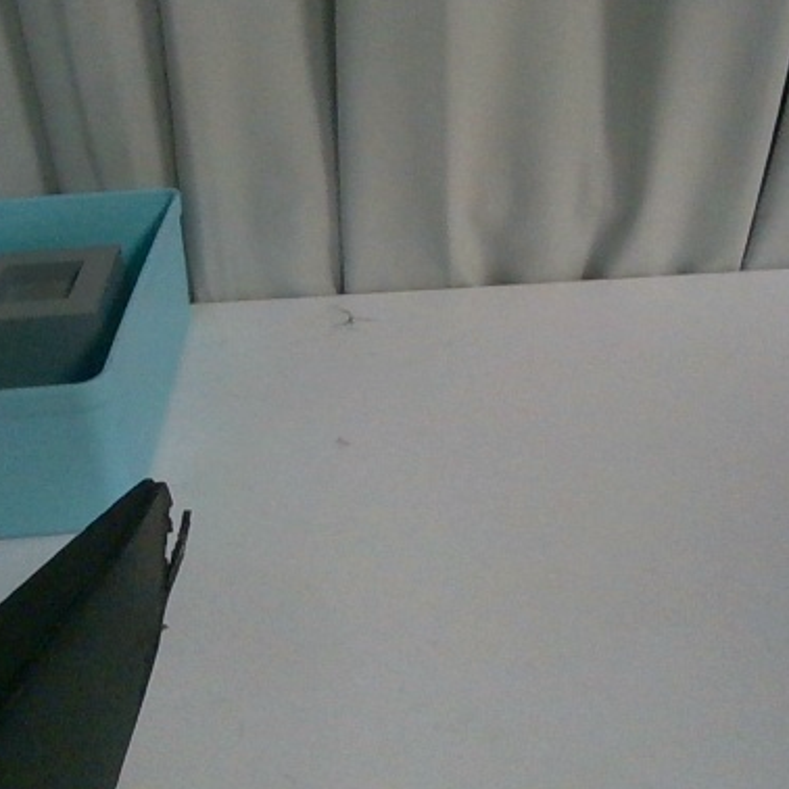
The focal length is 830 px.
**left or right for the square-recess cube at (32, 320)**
Left.

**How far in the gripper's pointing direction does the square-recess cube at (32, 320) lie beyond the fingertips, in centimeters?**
Approximately 33.9cm.

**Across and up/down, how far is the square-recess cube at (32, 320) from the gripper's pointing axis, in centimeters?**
Left 22.9cm, then down 18.5cm.

